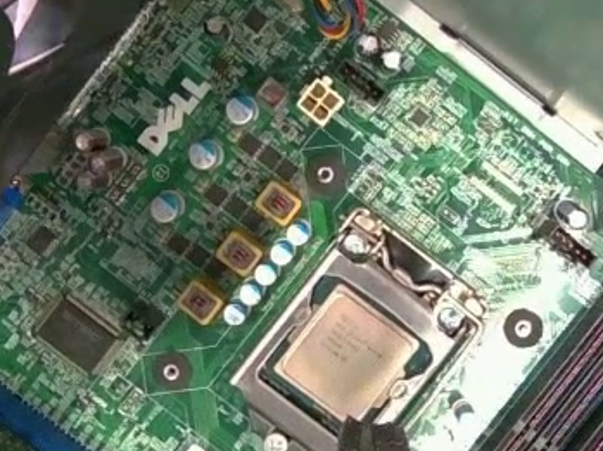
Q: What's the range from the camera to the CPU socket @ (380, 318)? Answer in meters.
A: Roughly 0.200 m.
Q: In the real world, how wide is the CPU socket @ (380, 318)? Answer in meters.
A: My estimate is 0.068 m.
